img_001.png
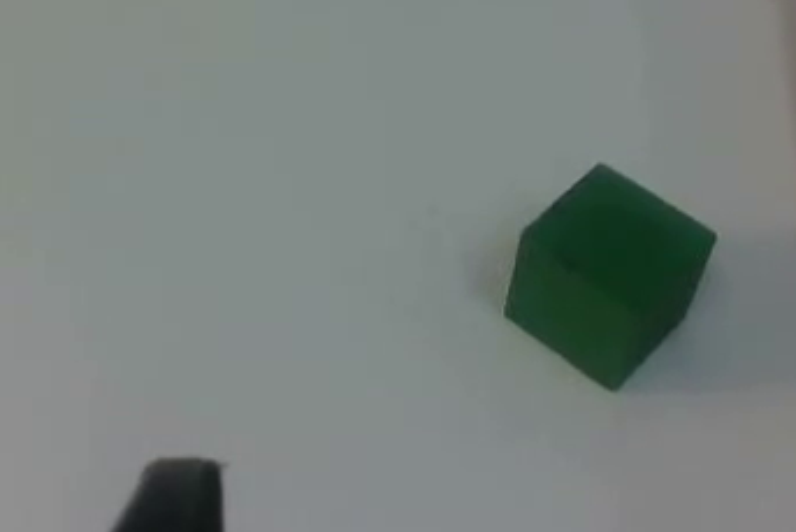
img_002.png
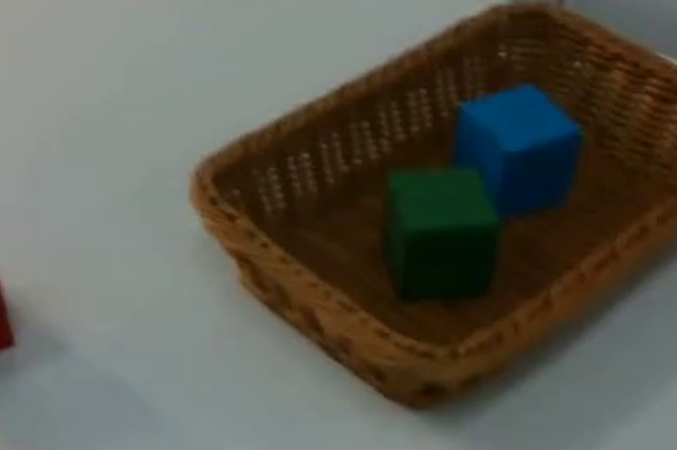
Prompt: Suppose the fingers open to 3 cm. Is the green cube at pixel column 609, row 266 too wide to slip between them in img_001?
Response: yep

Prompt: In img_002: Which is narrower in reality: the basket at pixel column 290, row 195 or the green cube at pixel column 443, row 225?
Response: the green cube

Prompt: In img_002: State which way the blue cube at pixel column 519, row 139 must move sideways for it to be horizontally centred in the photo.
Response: left

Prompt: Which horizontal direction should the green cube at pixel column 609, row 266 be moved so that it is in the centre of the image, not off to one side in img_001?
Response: left

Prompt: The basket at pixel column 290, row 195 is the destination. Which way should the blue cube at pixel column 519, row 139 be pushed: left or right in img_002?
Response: left

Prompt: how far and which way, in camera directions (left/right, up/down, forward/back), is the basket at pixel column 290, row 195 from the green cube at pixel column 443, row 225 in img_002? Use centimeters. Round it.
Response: left 8 cm, then up 2 cm, then forward 7 cm

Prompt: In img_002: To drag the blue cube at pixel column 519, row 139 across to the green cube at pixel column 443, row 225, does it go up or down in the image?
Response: down

